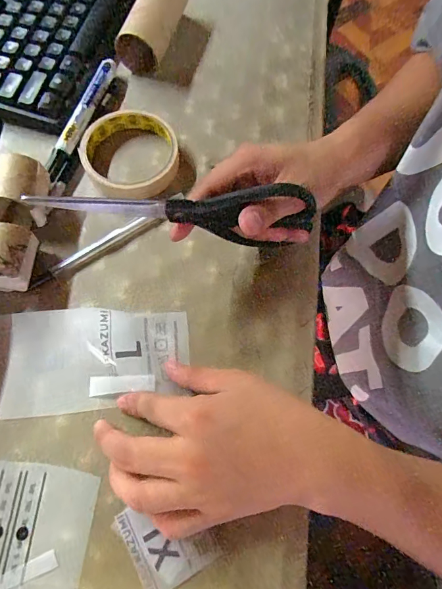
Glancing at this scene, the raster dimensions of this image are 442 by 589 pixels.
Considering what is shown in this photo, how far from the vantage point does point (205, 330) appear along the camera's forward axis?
30.4cm

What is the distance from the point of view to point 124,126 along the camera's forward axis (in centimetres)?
36.2

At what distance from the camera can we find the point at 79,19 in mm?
378

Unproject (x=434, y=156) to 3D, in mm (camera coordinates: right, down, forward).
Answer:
(169, -109, 301)

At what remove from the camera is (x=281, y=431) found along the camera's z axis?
0.222m

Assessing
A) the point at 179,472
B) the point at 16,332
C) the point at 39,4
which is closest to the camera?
the point at 179,472

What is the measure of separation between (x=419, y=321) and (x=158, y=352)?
0.231m

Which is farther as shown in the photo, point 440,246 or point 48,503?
point 440,246

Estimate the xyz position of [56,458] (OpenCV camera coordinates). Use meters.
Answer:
(-0.114, 0.114, 0.263)

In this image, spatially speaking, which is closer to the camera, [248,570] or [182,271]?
[248,570]

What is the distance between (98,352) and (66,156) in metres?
0.182

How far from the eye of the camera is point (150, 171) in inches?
14.01

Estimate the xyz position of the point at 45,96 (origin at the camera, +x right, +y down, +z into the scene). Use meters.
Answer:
(-0.161, -0.181, 0.347)

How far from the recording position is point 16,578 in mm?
237

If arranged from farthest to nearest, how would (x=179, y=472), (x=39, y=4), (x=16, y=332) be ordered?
(x=39, y=4) > (x=16, y=332) > (x=179, y=472)

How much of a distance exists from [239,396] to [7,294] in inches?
7.97

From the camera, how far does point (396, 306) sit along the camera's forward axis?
14.32 inches

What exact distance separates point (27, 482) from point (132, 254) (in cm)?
18.4

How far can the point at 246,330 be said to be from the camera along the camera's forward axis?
0.307 meters

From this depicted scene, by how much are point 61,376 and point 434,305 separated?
12.04 inches

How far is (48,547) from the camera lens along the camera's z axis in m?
0.244

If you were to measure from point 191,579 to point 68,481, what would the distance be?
0.103 metres

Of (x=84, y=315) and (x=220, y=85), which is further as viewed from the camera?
(x=220, y=85)
